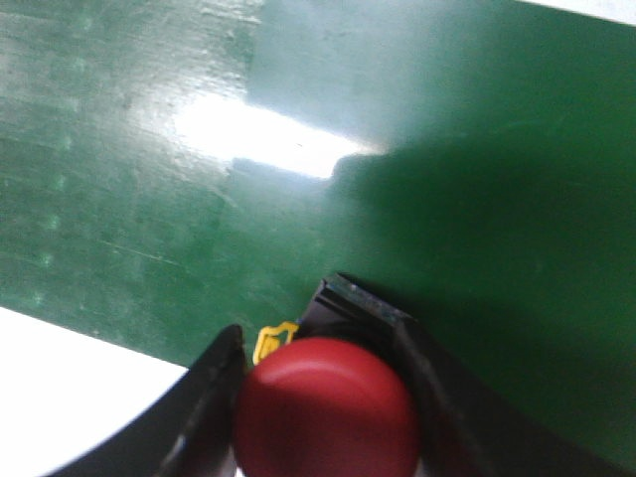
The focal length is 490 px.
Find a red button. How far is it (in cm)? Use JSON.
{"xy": [323, 411], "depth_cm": 8.6}
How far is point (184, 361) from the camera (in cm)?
18.1
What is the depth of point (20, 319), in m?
0.197
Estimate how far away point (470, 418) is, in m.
0.073
